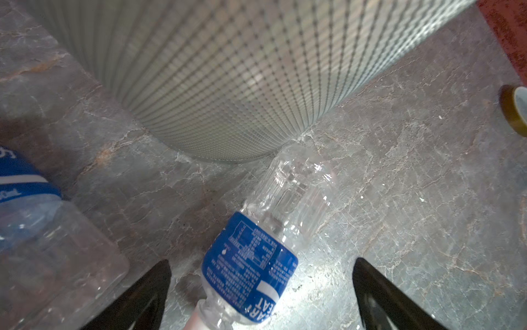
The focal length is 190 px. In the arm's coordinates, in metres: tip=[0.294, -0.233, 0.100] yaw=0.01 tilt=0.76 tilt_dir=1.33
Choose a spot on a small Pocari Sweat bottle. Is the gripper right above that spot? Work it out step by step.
Small Pocari Sweat bottle: at (249, 260)
Going straight down, the gripper lands at: (249, 259)
Offset right in the picture ≈ 0.000 m
Offset up in the picture ≈ -0.001 m
Picture right, in the arm's axes = (cos(yaw), sin(yaw)) = (cos(0.01), sin(0.01)) = (1.000, 0.010)
Picture up, in the arm's axes = (-sin(yaw), cos(yaw)) = (-0.010, 1.000)
Move = offset right × picture right + offset up × picture up = 0.000 × (1.000, 0.010) + (-0.001) × (-0.010, 1.000) = (0.000, -0.001) m
Goal = tip + move = (0.294, -0.233) + (0.000, -0.001) = (0.294, -0.234) m
Length of the move = √(0.000² + (-0.001)²) = 0.001 m
Lined up (within 0.02 m)? 0.001 < 0.02, so yes
